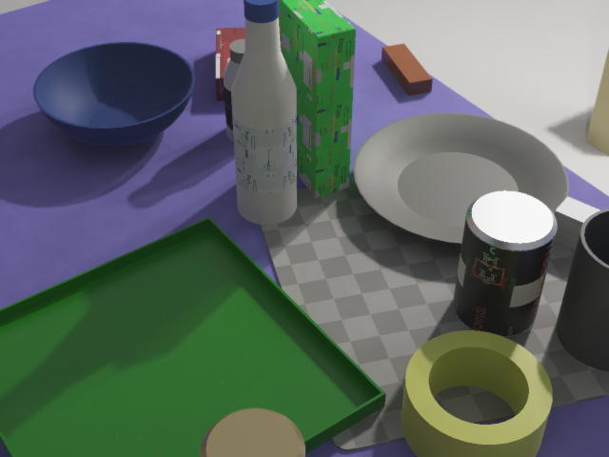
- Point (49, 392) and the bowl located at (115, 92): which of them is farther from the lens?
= bowl located at (115, 92)
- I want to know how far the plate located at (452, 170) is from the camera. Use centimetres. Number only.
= 98.6
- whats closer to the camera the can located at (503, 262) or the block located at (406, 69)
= can
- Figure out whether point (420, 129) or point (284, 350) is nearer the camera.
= point (284, 350)
